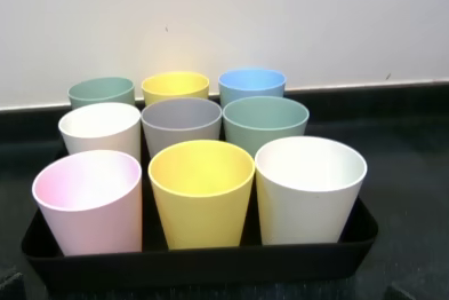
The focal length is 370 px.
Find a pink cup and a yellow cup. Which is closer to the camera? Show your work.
Pink cup: pixel (101, 212), depth ≈ 24.9 cm
Yellow cup: pixel (202, 168), depth ≈ 32.5 cm
Comparison: 24.9 < 32.5
Closer to the camera: pink cup
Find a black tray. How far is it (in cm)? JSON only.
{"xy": [253, 262], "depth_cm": 28.5}
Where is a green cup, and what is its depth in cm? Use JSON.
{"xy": [283, 116], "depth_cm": 40.1}
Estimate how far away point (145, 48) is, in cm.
49.4
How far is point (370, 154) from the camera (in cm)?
47.2
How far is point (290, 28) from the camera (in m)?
0.474
